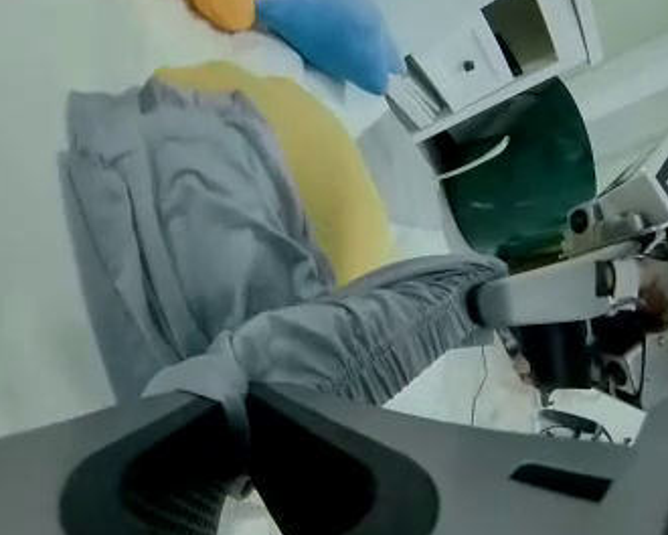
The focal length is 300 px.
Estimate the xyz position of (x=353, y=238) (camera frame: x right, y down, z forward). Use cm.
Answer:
(2.4, -3.5, 37.1)

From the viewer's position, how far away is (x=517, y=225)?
4.955ft

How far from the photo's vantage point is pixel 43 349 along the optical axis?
0.14 metres

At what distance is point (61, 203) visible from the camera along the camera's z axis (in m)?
0.14

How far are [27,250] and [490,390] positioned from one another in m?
1.68

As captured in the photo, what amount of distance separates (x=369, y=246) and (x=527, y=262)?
83.24 inches

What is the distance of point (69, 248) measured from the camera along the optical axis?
0.15m

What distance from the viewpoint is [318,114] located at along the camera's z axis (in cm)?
38.5

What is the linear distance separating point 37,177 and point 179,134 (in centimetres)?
11.9

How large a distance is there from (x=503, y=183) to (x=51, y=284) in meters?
1.64

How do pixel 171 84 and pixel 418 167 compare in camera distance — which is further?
pixel 418 167

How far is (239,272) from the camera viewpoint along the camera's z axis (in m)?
0.23

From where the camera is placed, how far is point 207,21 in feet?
1.05

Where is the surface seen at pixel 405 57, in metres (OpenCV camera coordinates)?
(0.238, -0.588, 0.783)

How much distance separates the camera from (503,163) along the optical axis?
1.35m

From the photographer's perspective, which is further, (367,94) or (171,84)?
(367,94)

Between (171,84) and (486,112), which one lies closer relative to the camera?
(171,84)
